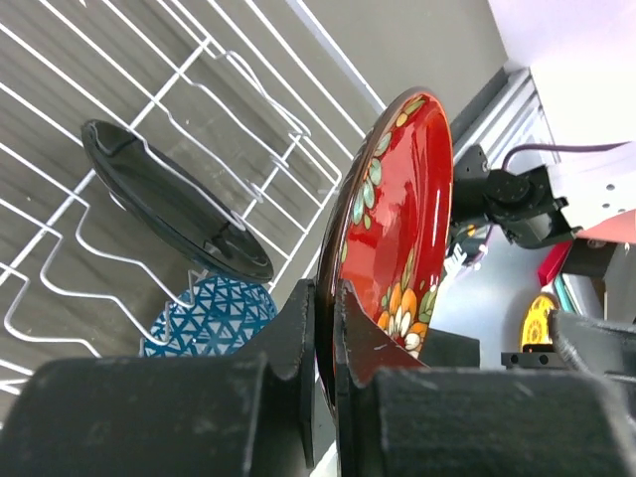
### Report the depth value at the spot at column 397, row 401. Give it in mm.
32

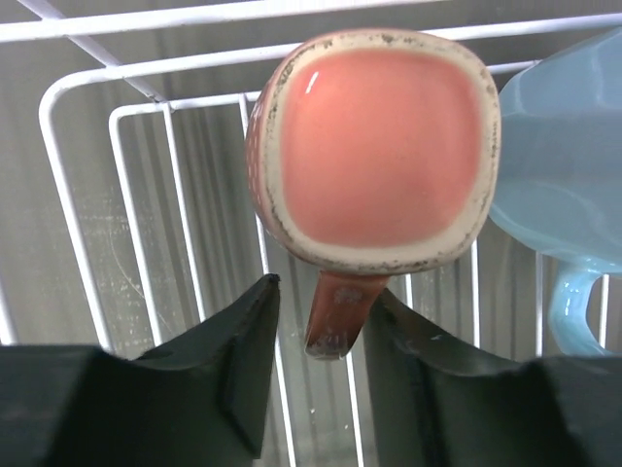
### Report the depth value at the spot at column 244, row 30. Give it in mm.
157

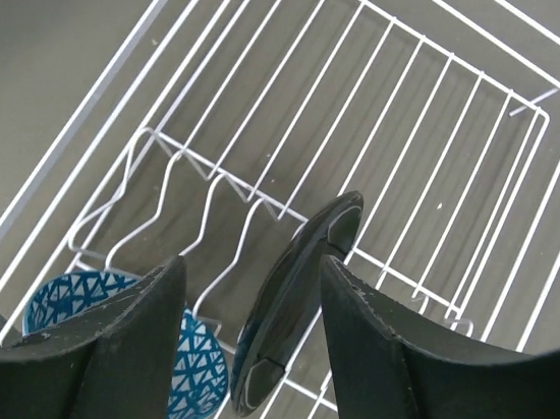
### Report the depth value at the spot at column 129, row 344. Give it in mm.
81

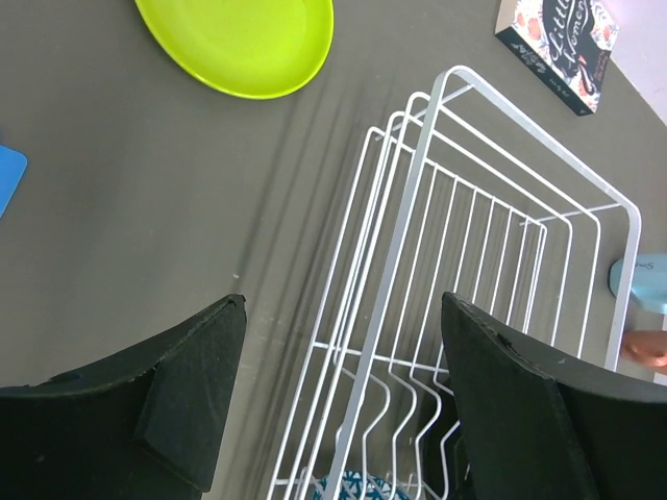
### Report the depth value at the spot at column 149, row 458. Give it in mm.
79

